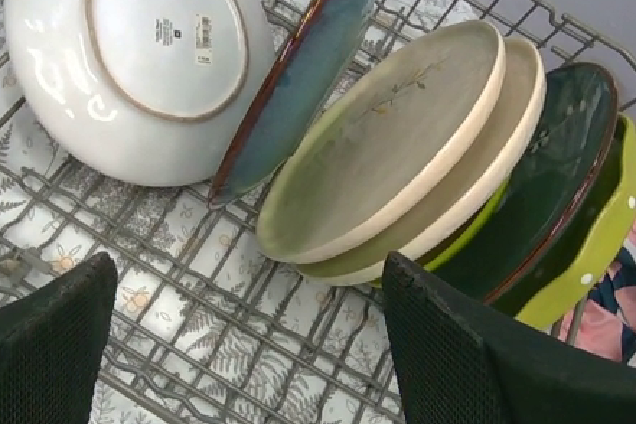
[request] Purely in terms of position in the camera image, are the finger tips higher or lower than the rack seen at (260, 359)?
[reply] Higher.
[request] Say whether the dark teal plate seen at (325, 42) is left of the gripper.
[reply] No.
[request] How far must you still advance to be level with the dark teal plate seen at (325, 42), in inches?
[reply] 6.8 in.
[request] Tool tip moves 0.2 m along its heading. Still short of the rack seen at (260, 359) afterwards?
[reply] No.
